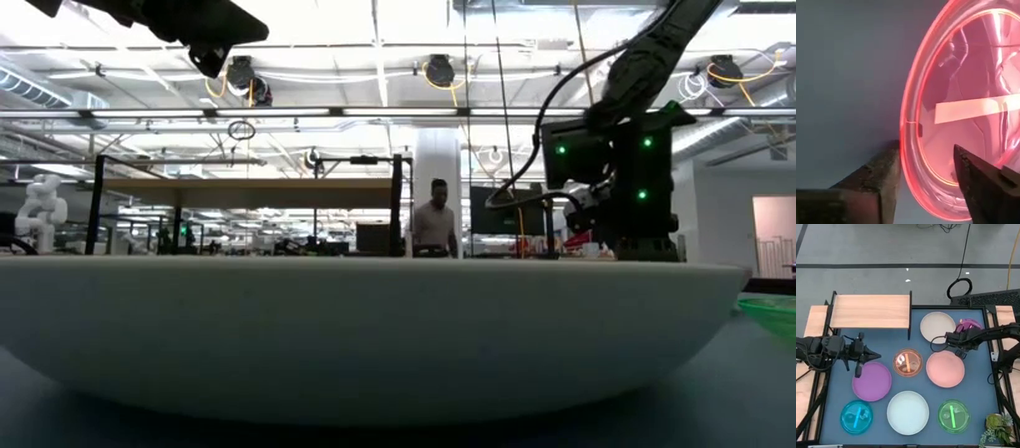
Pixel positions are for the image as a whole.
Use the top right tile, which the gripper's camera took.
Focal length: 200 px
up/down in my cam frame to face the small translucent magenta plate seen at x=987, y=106 up
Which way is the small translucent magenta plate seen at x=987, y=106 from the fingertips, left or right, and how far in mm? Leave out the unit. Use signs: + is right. 44
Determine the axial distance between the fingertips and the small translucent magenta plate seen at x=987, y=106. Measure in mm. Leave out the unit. 31
